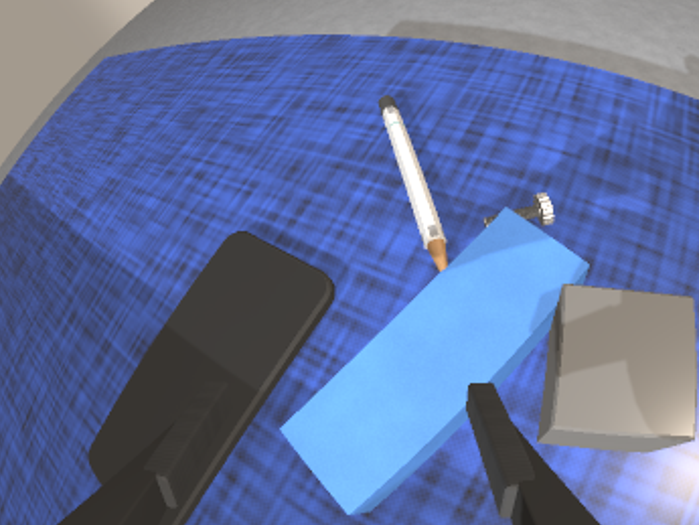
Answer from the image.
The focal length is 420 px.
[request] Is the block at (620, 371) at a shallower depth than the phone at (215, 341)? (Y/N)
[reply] Y
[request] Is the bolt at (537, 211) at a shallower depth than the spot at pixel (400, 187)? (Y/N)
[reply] Y
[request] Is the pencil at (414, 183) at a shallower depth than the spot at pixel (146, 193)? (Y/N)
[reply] Y
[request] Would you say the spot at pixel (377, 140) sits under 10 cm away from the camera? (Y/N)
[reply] N
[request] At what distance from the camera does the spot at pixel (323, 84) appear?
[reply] ~28.3 cm
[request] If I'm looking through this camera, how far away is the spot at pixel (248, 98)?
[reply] ~30.7 cm
